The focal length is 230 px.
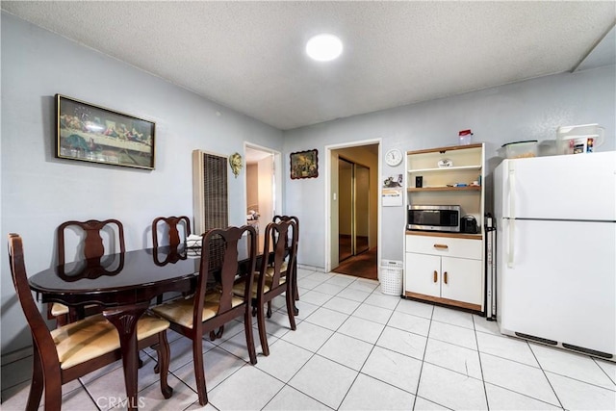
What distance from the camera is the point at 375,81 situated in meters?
2.54

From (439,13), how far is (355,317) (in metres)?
2.70

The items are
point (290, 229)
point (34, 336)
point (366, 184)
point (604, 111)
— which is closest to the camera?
point (34, 336)

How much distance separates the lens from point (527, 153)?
7.28ft

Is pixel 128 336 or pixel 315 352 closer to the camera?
pixel 128 336

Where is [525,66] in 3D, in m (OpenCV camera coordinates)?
(2.17, -1.39, 2.27)

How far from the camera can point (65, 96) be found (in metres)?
1.80

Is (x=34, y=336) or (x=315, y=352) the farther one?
(x=315, y=352)

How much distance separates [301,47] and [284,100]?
1.10 meters

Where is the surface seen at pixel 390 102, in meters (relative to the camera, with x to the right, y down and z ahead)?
(1.12, -1.40, 3.09)

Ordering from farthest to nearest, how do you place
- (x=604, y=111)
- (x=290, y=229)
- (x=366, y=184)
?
(x=366, y=184)
(x=290, y=229)
(x=604, y=111)

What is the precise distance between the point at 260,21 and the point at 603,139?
3352 mm

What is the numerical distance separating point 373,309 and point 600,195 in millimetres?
2098

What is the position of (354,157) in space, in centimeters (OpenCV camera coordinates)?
(101, -104, 490)

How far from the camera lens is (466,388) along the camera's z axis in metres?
1.46

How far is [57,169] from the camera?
5.97ft

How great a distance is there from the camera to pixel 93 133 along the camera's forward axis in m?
1.98

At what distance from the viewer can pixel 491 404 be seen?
1.34 m

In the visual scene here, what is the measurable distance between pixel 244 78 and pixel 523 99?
311 cm

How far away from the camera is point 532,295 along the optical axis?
192cm

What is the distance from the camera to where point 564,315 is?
1814 millimetres

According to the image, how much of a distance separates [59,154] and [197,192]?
1179 millimetres

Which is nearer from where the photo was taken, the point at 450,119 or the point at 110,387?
the point at 110,387
